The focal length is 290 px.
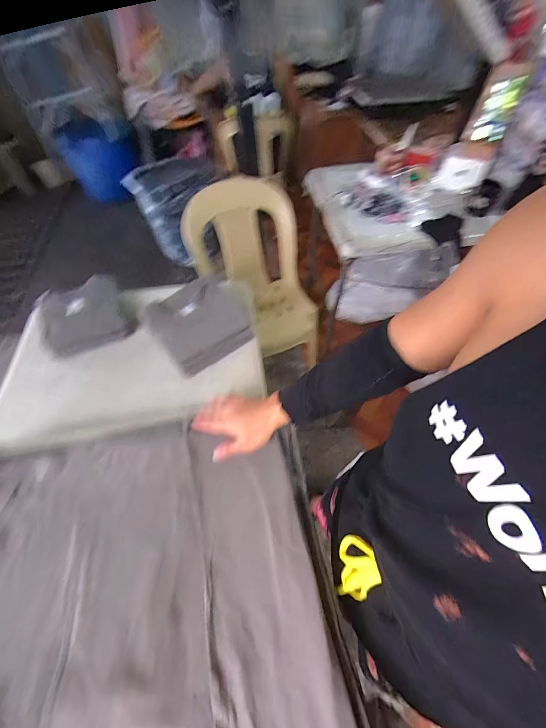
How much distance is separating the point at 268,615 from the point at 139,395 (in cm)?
51.1

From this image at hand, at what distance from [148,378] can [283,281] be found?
0.88m

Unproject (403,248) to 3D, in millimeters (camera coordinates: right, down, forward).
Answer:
(457, -403, 1016)

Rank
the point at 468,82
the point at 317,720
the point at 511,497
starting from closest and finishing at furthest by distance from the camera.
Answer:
the point at 511,497
the point at 317,720
the point at 468,82

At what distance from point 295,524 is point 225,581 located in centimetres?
12.6

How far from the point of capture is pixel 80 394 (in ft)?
2.21

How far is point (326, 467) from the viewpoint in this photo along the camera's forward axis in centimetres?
129.6

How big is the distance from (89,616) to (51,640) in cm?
5.1

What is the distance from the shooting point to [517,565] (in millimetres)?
168

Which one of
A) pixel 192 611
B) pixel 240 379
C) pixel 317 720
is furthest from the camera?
pixel 240 379

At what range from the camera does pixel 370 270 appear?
143.8 centimetres

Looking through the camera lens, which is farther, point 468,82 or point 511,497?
point 468,82

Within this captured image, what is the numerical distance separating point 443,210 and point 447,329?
1.08 metres

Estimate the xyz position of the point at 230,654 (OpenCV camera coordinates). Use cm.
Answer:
(-5.5, 37.4, 37.4)

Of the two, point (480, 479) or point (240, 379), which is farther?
point (240, 379)

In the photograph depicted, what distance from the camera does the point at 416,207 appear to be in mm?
1117

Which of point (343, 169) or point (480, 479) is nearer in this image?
point (480, 479)

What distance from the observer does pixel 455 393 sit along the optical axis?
19.3 cm

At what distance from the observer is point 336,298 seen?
5.588ft

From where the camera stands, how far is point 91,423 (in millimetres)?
583

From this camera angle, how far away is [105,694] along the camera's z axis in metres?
0.35

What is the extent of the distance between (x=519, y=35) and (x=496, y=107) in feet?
3.10

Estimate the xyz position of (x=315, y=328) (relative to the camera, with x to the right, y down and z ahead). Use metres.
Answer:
(0.178, -0.149, 1.230)
